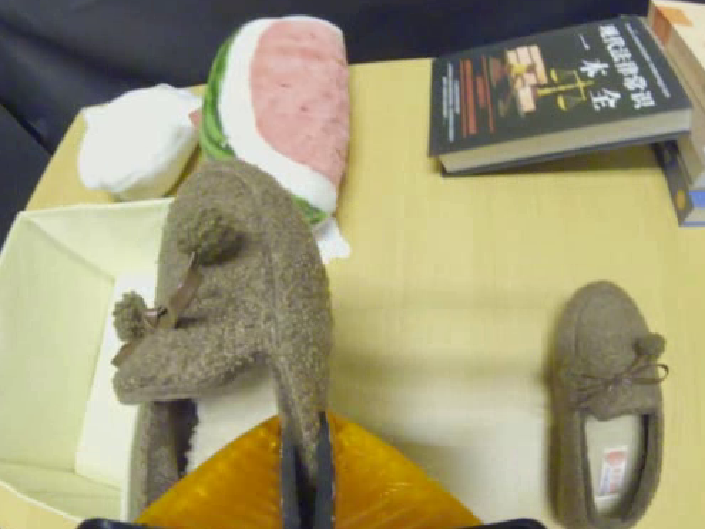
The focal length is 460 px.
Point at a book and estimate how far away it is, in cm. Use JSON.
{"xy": [570, 90], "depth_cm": 39.2}
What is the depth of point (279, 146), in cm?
40.6
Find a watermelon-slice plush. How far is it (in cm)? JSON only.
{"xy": [278, 87], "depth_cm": 42.9}
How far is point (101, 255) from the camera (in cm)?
43.0
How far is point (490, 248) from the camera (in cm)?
41.5
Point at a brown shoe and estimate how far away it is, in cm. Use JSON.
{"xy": [607, 372], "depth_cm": 26.3}
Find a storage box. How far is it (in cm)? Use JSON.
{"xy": [44, 429], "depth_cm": 35.1}
